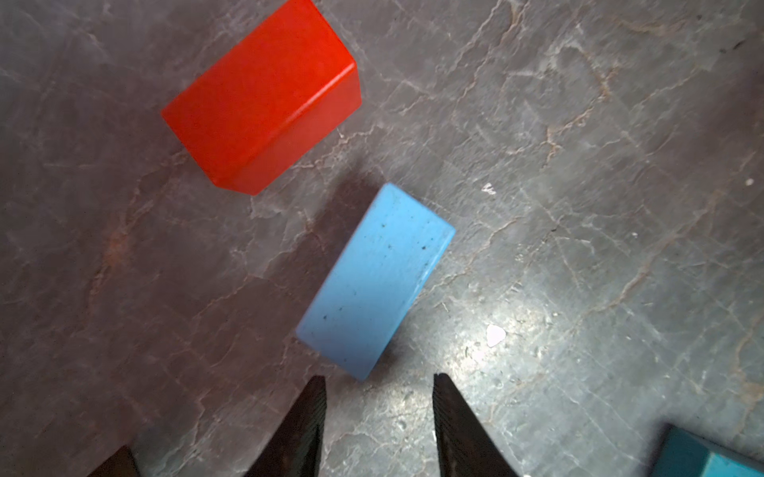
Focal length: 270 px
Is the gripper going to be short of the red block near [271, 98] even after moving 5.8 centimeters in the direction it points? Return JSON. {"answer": false}
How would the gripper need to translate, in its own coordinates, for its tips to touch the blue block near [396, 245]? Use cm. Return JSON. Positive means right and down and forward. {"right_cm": 0.6, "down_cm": -4.4, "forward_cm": 1.8}
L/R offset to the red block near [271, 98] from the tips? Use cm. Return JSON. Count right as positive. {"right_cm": -3.5}
